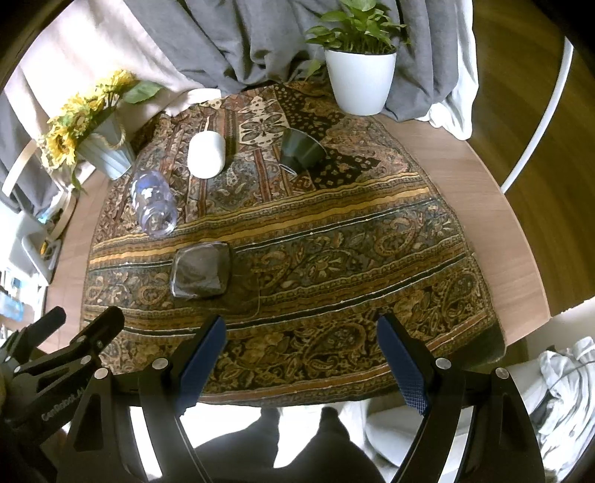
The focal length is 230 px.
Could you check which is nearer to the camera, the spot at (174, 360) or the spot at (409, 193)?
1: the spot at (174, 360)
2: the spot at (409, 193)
1
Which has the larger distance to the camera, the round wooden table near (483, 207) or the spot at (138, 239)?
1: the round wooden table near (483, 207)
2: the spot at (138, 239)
2
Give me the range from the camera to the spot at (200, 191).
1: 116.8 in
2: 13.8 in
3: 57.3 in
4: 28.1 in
2
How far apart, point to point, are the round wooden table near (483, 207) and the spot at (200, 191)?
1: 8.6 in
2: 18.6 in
2
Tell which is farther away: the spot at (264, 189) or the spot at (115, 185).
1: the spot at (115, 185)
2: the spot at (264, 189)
1
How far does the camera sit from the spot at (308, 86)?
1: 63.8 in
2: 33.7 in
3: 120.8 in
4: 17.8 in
4
